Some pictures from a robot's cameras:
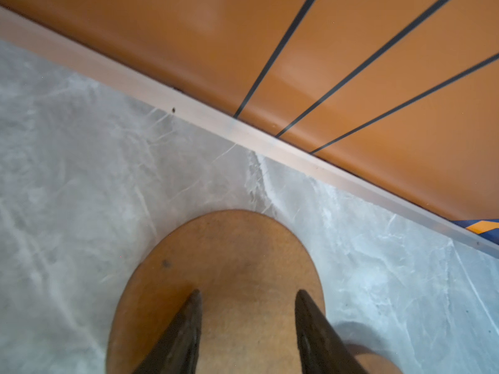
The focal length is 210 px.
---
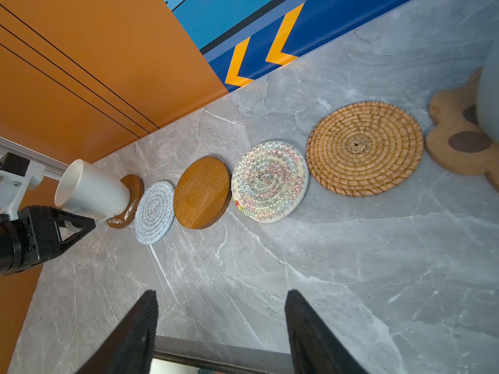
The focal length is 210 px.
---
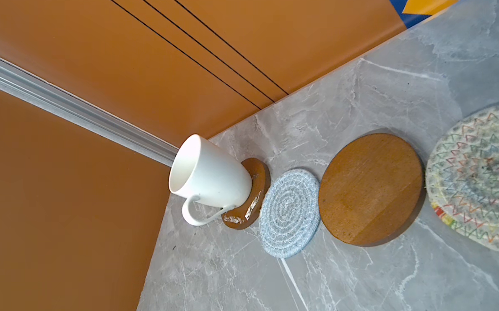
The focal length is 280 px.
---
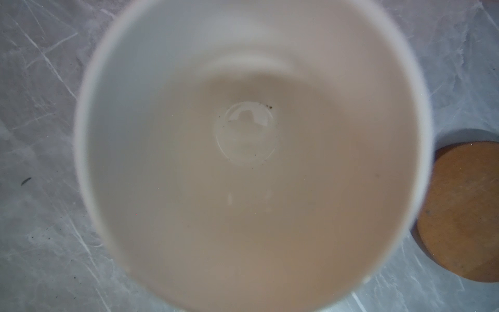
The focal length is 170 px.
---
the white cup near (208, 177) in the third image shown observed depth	0.365 m
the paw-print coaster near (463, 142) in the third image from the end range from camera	0.205 m
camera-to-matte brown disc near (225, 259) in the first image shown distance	0.110 m
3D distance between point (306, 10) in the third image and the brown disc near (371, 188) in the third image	0.229 m
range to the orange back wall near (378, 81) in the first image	0.104 m
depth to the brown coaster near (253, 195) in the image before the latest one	0.410 m
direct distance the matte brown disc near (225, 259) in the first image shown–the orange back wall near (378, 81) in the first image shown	0.115 m
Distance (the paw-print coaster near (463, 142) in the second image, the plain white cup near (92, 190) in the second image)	0.467 m
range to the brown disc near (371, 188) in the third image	0.268 m
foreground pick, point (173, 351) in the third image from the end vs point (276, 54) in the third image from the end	point (173, 351) in the third image from the end
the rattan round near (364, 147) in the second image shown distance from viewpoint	0.242 m
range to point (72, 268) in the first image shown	0.094 m
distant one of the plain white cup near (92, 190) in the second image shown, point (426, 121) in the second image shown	the plain white cup near (92, 190) in the second image shown
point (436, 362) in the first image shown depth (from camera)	0.169 m
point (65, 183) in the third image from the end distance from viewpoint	0.345 m
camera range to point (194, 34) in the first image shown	0.106 m
